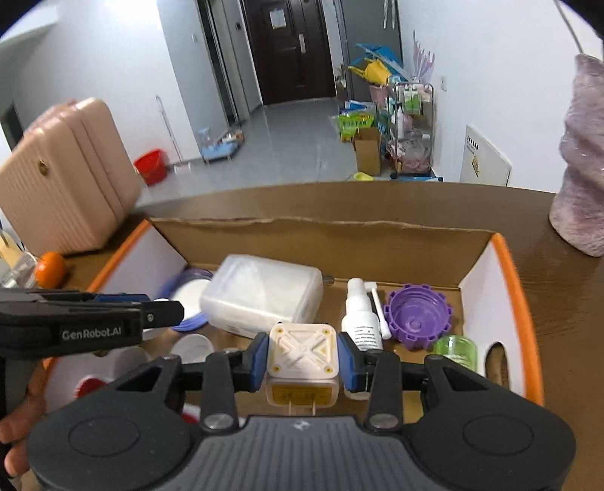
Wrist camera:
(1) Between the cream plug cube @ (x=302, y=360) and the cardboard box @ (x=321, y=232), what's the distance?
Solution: roughly 0.12 m
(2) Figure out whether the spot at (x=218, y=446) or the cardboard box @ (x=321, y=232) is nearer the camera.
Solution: the spot at (x=218, y=446)
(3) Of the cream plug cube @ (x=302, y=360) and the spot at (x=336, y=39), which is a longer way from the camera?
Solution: the spot at (x=336, y=39)
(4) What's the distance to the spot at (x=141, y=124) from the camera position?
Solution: roughly 2.20 m
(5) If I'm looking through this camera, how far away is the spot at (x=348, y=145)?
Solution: roughly 2.34 m
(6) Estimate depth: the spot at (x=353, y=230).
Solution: roughly 0.21 m
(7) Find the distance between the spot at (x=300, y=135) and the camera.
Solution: roughly 2.70 m
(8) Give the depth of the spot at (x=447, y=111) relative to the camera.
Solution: roughly 1.21 m
